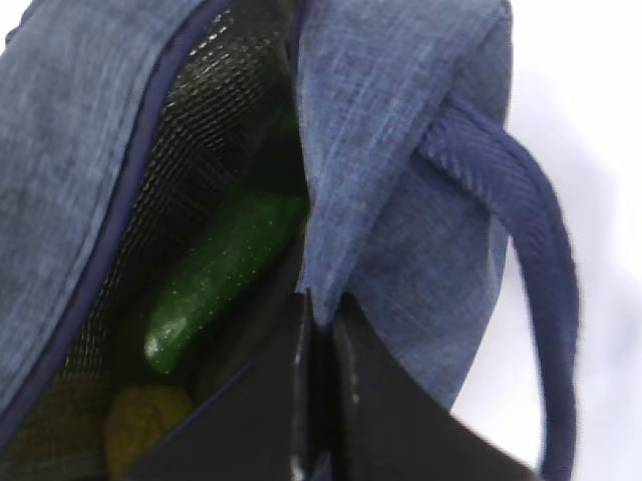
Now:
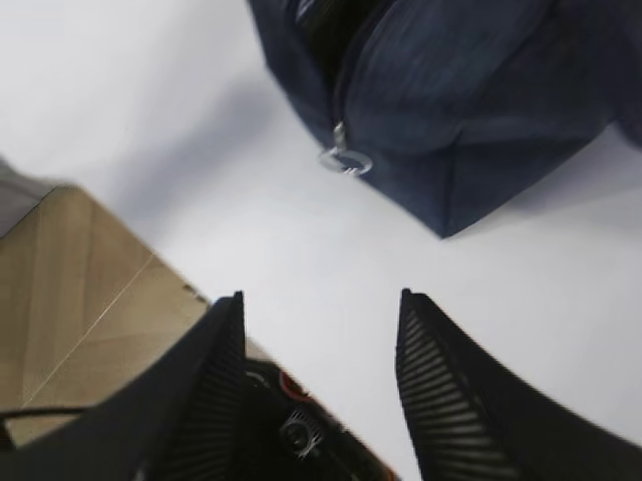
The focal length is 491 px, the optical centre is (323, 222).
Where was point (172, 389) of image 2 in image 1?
on the gripper
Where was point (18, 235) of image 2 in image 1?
out of view
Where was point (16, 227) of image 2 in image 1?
out of view
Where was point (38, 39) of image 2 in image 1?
out of view
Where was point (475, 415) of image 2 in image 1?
on the gripper
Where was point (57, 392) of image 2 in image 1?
out of view
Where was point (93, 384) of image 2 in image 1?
out of view
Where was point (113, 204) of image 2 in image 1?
out of view
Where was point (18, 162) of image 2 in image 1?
out of view
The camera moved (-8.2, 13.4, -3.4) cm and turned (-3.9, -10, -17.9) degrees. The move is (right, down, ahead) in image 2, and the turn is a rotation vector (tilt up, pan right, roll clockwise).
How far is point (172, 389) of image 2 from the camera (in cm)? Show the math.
Match in image 1: it moves with the camera, so can't triangulate
Estimated depth ≈ 7.7 cm
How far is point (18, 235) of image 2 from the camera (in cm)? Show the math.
Match in image 1: out of view, so can't triangulate
Estimated depth ≈ 140.2 cm
